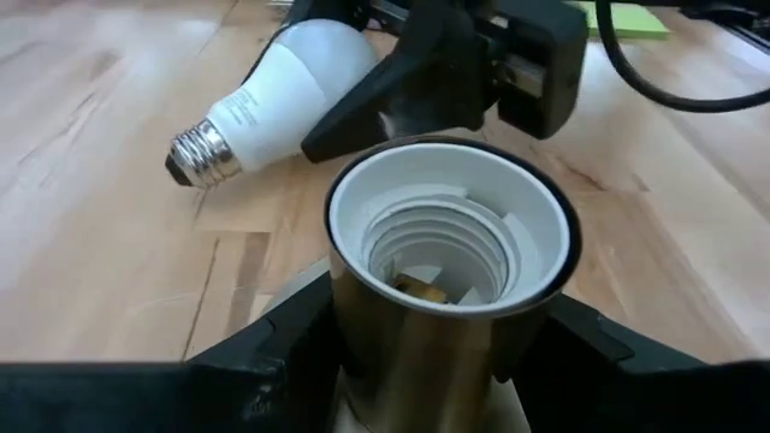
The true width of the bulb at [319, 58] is 3.2 cm.
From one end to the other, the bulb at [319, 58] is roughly 9.5 cm.
